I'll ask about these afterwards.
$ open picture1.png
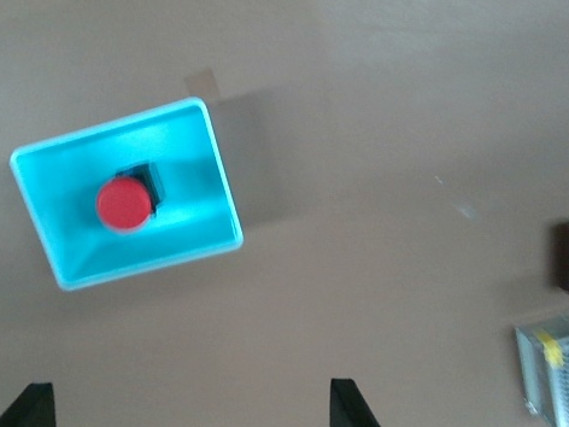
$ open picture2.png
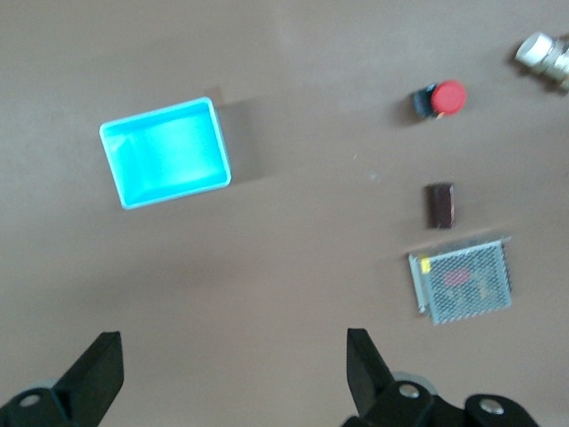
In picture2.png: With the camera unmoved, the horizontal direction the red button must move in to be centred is left.
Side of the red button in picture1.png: left.
